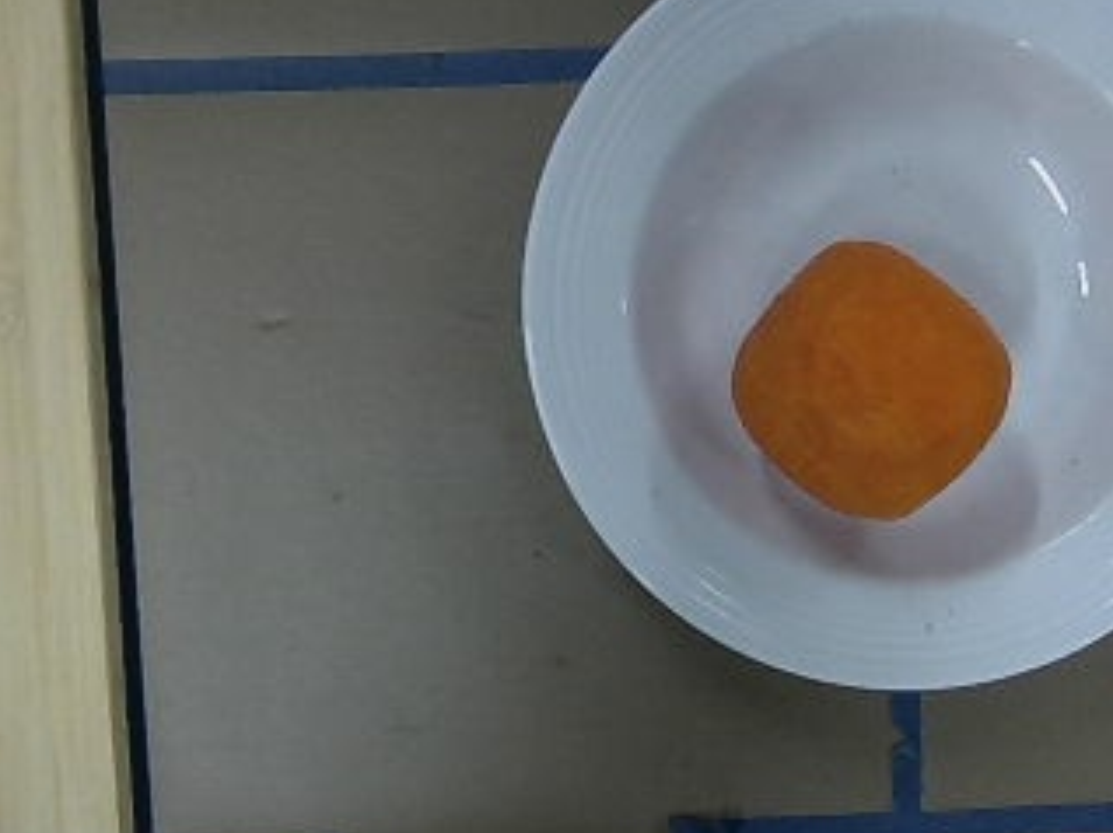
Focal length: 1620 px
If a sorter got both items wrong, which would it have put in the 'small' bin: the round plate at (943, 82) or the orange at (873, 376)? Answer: the round plate
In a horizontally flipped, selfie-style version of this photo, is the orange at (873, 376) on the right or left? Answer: left
